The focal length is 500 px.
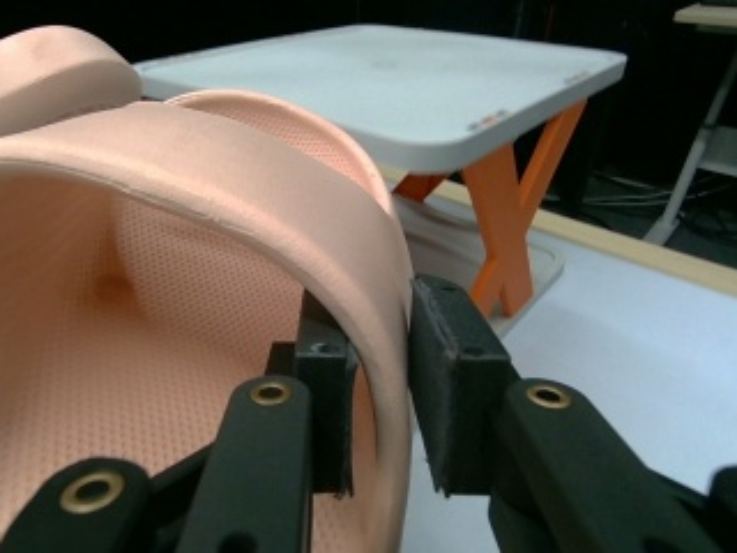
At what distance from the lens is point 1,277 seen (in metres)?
0.113

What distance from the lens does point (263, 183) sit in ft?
0.278

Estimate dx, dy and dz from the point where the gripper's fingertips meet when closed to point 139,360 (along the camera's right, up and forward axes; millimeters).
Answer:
(-76, -21, 48)

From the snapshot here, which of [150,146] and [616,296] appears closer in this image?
[150,146]

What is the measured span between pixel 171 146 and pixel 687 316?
1.403 feet

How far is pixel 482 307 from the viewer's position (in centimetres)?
30.1

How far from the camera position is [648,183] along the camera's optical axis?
2.200 m

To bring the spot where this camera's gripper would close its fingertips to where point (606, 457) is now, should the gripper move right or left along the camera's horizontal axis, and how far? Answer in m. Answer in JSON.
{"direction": "right", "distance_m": 0.027}

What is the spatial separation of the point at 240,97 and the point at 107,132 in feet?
0.314

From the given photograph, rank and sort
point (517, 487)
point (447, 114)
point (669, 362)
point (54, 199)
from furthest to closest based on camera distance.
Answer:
point (669, 362) → point (447, 114) → point (54, 199) → point (517, 487)

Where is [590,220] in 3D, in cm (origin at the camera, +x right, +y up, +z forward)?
(84.8, 21.7, 198.9)

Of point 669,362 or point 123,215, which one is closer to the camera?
point 123,215

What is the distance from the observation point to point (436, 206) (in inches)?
20.59

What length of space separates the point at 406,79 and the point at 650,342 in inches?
10.14

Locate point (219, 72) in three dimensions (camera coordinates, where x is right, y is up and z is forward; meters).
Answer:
(-0.092, 0.125, 0.301)

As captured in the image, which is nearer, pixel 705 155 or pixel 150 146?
pixel 150 146

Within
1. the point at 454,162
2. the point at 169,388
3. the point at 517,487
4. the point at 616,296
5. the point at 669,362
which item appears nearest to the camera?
the point at 517,487

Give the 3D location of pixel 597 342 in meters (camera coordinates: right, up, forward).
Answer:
(0.165, -0.048, 0.375)

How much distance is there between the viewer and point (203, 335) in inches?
6.70

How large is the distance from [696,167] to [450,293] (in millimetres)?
2038

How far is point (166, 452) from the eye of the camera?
141 millimetres

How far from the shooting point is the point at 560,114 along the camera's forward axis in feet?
0.941

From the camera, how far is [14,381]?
126 mm

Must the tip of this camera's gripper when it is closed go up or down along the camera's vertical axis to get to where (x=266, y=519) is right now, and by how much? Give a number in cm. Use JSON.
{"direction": "down", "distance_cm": 1.7}

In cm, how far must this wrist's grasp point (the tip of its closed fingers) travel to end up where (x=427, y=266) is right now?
32.3

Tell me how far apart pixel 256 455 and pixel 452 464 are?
33mm

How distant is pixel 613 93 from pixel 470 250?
136.8cm
